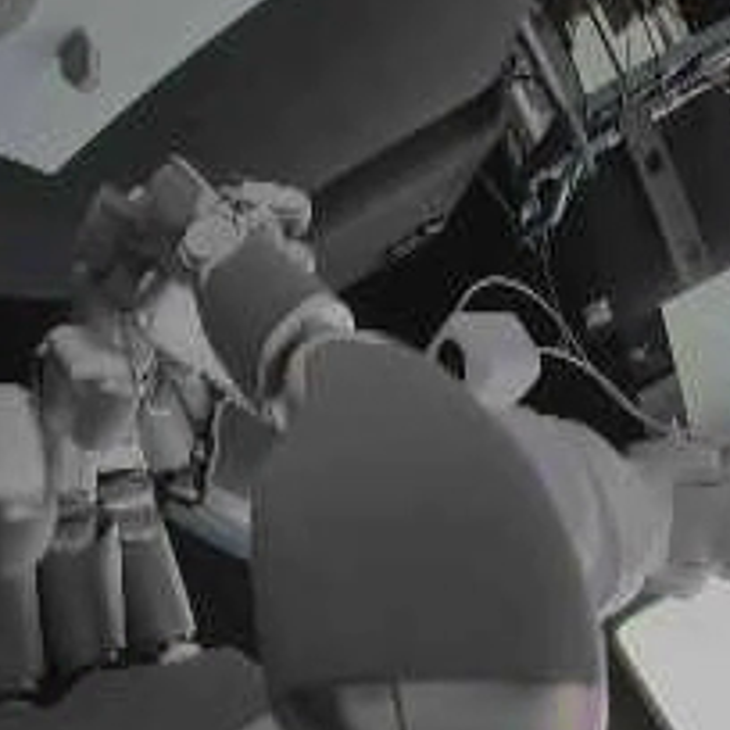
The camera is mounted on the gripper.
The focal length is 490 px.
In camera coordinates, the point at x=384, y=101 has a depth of 53.3 cm.
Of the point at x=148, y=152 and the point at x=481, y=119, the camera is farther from the point at x=481, y=119.
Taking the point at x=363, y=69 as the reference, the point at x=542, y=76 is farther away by 56.1 cm.
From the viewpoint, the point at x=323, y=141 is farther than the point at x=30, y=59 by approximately 36.4 cm.
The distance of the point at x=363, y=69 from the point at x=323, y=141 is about 12.6 cm.
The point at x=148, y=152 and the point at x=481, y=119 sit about 76.3 cm from each other.
